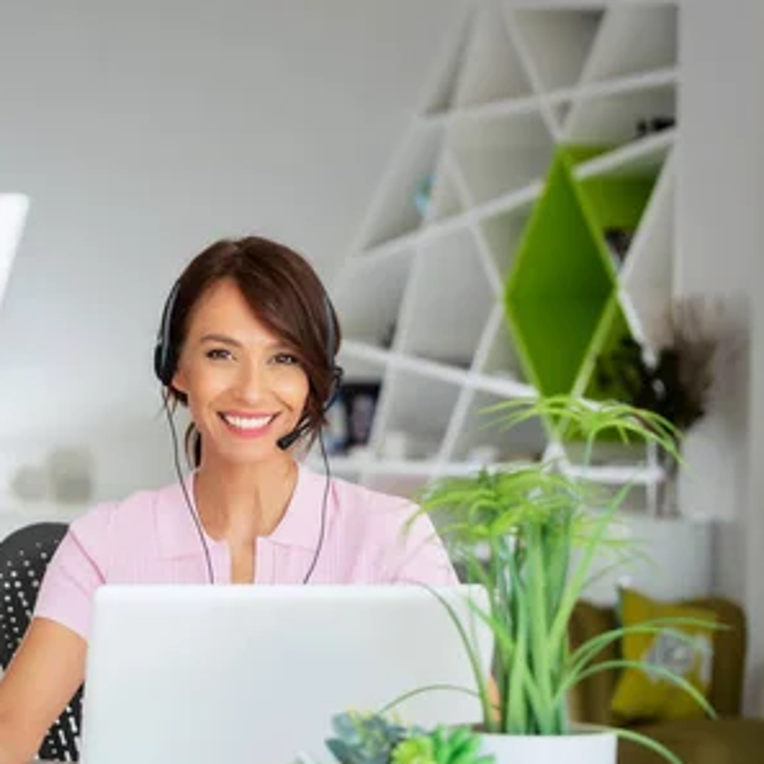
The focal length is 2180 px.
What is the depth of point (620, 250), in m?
7.828
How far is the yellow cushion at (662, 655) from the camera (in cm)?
603.5
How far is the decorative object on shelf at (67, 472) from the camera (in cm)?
978.9
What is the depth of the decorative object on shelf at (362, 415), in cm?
910.2
